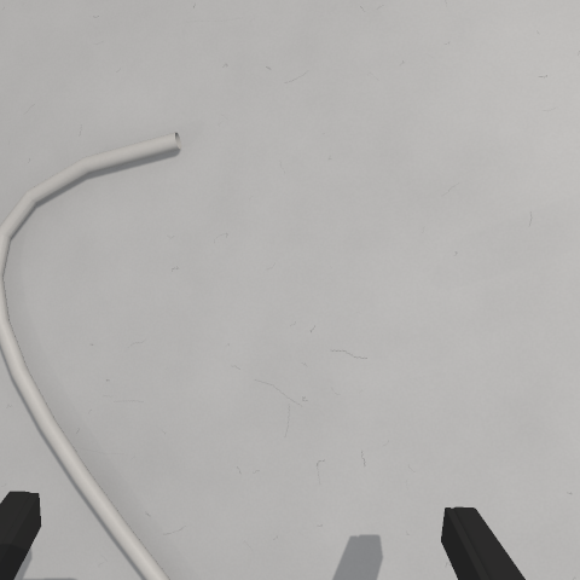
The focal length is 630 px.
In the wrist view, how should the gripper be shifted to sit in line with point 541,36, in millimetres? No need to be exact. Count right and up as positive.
91, 116
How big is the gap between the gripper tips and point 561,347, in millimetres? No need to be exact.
106
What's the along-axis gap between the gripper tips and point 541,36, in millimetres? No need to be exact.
78
